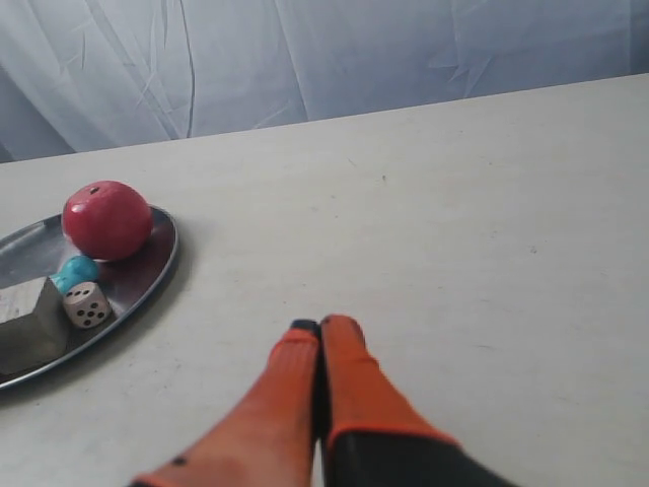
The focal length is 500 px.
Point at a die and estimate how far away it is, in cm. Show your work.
Pixel: (86, 306)
Edges: (76, 285), (96, 325)
Span in the image = √((96 − 76)² + (325 − 285)²) = 45 px
Real span ≈ 3.8 cm
Depth = focal length × real span ÷ span in the image = 500 × 3.8 ÷ 45 = 42.2 cm
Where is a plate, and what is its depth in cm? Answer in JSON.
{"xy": [34, 253], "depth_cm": 55.4}
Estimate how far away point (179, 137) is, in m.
0.918
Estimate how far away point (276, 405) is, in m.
0.078
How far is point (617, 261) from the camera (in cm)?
35.7
